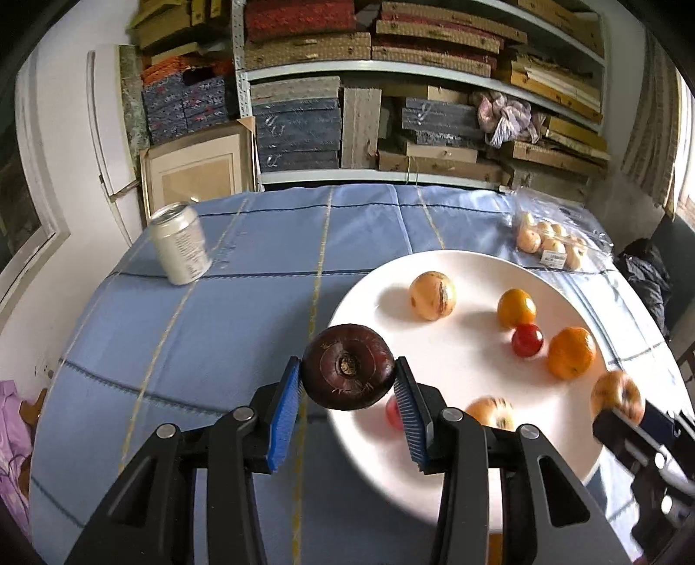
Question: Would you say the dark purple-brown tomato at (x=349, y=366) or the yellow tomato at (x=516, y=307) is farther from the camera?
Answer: The yellow tomato is more distant.

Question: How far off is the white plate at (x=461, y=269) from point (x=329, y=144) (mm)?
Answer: I get 1068 mm.

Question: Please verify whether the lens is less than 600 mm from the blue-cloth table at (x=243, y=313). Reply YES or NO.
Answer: YES

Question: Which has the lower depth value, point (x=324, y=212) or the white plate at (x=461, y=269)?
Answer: Going with the white plate at (x=461, y=269).

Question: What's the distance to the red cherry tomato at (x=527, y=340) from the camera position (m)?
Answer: About 0.191 m.

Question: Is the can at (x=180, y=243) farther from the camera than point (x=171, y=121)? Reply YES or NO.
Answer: NO

